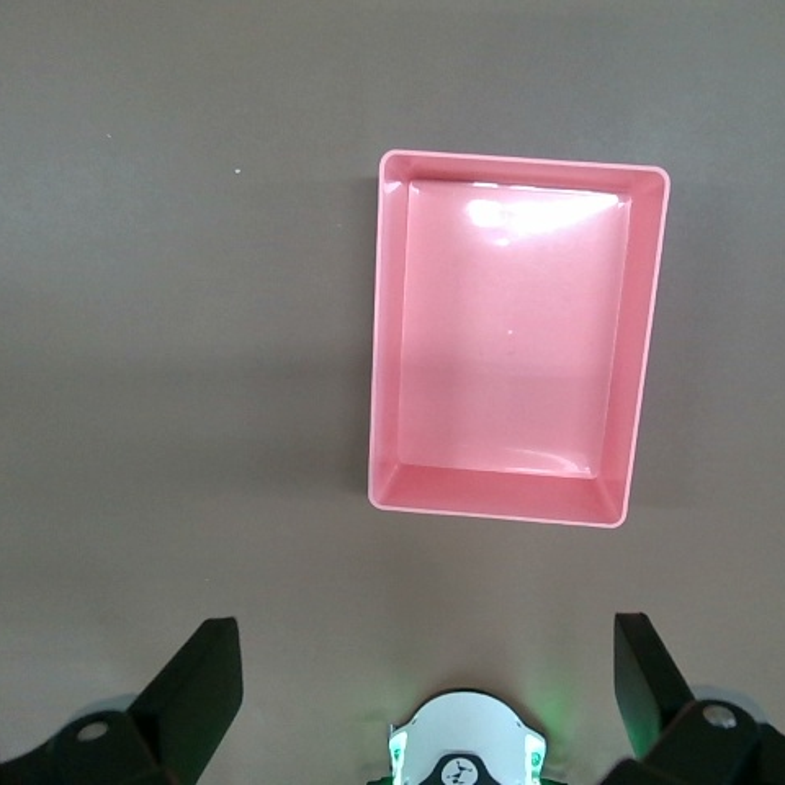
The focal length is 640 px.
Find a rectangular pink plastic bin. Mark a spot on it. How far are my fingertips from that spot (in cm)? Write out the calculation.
Where the fingertips would meet: at (428, 625), depth ≈ 16.4 cm
Rectangular pink plastic bin: at (519, 273), depth ≈ 63.9 cm
Forward = object depth - fingertip depth = 63.9 - 16.4 = 47.5 cm
Right of the fingertips ≈ 6.1 cm
Down from the fingertips ≈ -18.2 cm
Straight-line distance = √(forward² + right² + down²) = √(47.5² + 6.1² + (-18.2)²) = 51.2 cm
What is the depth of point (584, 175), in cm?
56.4
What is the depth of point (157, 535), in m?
0.729
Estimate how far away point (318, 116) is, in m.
0.612
